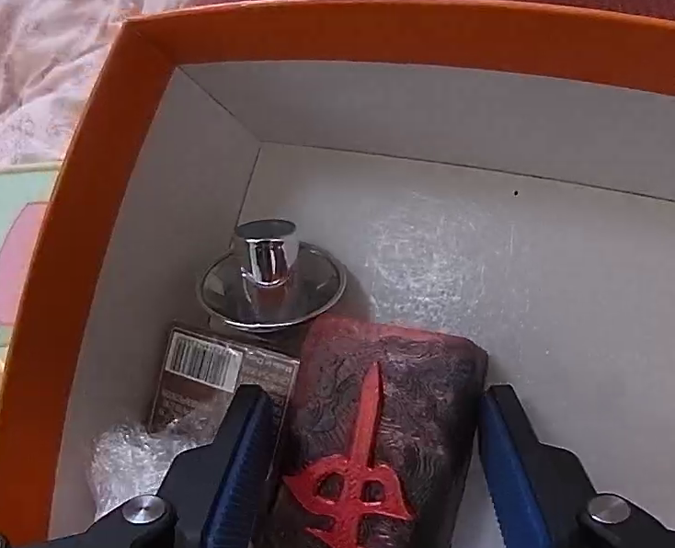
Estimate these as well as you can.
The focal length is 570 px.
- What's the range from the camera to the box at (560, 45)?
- Estimated at 3.3 inches.
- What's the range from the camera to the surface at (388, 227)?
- Estimated at 5.9 inches.
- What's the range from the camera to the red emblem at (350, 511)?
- Estimated at 4.2 inches.
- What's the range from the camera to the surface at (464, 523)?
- Estimated at 4.9 inches.
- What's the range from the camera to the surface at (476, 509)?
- Estimated at 4.9 inches.
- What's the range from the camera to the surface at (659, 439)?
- Estimated at 4.4 inches.
